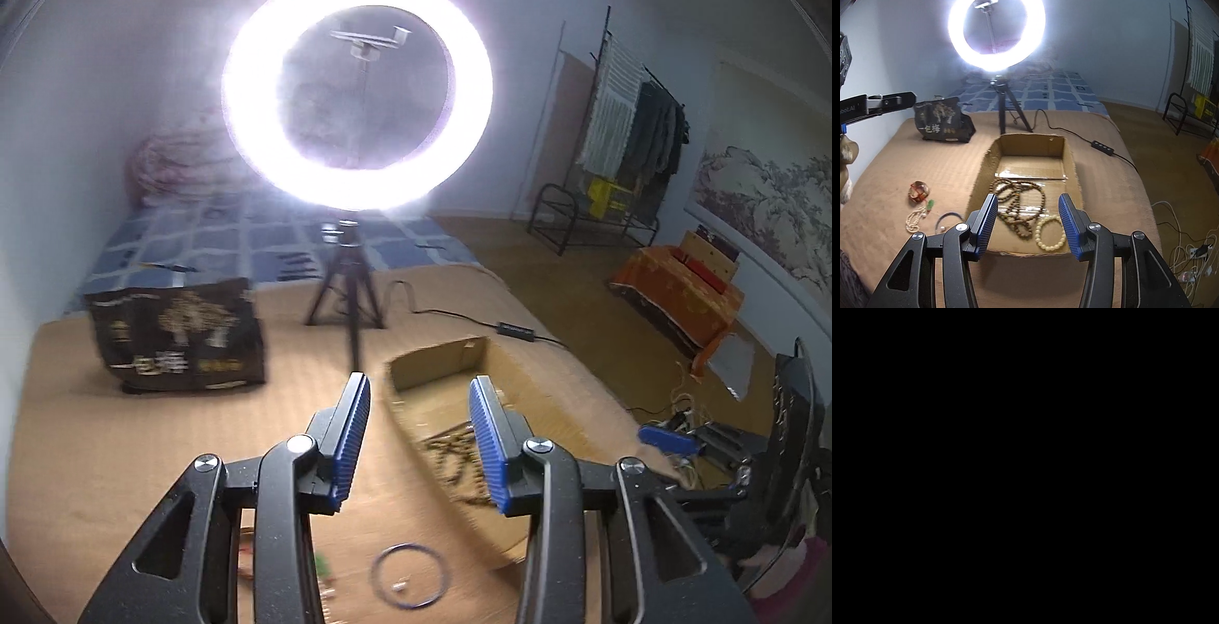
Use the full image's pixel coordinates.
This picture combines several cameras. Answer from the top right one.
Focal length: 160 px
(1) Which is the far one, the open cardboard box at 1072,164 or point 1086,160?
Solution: point 1086,160
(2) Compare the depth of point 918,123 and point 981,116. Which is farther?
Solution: point 981,116
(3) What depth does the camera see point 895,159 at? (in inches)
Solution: 16.3 inches
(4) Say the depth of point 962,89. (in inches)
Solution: 40.7 inches
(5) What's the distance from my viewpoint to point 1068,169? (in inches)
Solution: 12.2 inches
